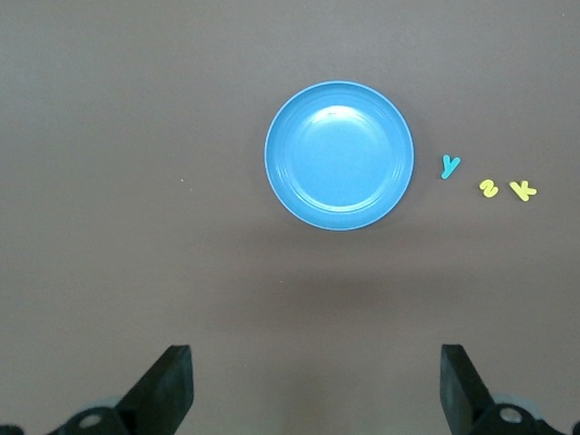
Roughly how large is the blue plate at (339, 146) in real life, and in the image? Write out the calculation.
Real span ≈ 19.7 cm
Opposite edges: (286, 103), (391, 208)
Span in pixels = √((391 - 286)² + (208 - 103)²) = 148 px
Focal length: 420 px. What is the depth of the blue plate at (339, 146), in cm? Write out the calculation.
Distance = focal length × real span / span in pixels = 420 × 19.7 / 148 = 55.9 cm
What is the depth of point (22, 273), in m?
0.625
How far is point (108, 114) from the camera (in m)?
0.583
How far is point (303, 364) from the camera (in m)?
0.632
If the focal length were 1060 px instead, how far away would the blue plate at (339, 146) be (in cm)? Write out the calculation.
Distance = focal length × real span / span in pixels = 1060 × 19.7 / 148 = 141.1 cm
